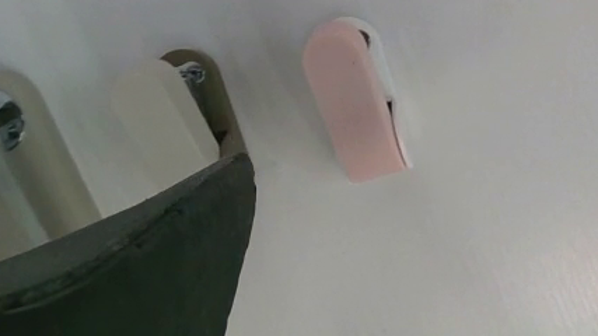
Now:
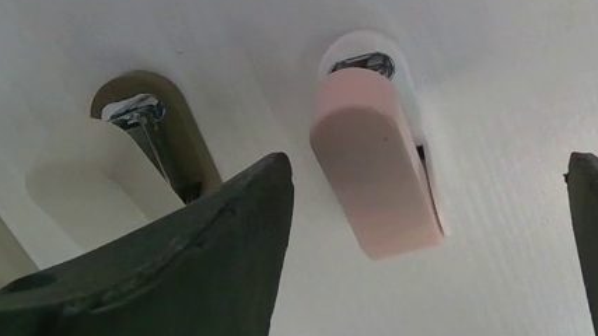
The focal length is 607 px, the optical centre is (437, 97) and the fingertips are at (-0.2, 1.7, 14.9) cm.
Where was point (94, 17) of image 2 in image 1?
[158, 10]
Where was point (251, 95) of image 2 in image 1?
[266, 67]
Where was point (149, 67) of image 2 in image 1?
[193, 47]
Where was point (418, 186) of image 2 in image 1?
[383, 123]
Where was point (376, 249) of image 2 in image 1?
[355, 173]
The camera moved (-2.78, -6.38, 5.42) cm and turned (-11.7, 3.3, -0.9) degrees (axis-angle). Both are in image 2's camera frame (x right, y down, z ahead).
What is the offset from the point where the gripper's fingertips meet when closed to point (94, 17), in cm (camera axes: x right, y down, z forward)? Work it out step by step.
Same point in image 1: (158, 10)
Lens distortion: small
Without the rotation = (158, 10) rotated by (11.7, -3.3, 0.9) degrees = (100, -132)
Disparity in y = -132 - 17 = -149 px
Pixels from centre = -132 - 97 = -229 px
Depth = (focal length * move down - pixels from centre * move ahead) / disparity = (607 * (-6.38) - (-229) * 5.42) / (-149) = (-3872.66 - (-1241.18)) / (-149) = -2631.48 / (-149) = 17.7 cm
Right of the camera = (x - centre x) * depth / focal length = (94 - 437) * 17.7 / 607 = -10.0 cm
Down from the camera = (y - centre y) * depth / focal length = (17 - 97) * 17.7 / 607 = -2.3 cm
From the fingertips = (right, down, depth) - fingertips = (-10.0, -2.3, 17.7) - (-0.2, 1.7, 14.9) = (-9.8, -4.0, 2.8) cm
If I closed now, would that point be between the fingertips? no
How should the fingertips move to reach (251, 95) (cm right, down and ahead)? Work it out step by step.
Same point in image 1: (266, 67)
Lens distortion: small
Without the rotation = (266, 67) rotated by (11.7, -3.3, 0.9) degrees = (223, -65)
Disparity in y = -65 - 95 = -160 px
Pixels from centre = -65 - 97 = -162 px
Depth = (focal length * move down - pixels from centre * move ahead) / disparity = (607 * (-6.38) - (-162) * 5.42) / (-160) = (-3872.66 - (-878.04)) / (-160) = -2994.62 / (-160) = 18.7 cm
Right of the camera = (x - centre x) * depth / focal length = (251 - 437) * 18.7 / 607 = -5.7 cm
Down from the camera = (y - centre y) * depth / focal length = (95 - 97) * 18.7 / 607 = -0.1 cm
From the fingertips = (right, down, depth) - fingertips = (-5.7, -0.1, 18.7) - (-0.2, 1.7, 14.9) = (-5.5, -1.8, 3.8) cm
If I closed now, would that point be between the fingertips? no
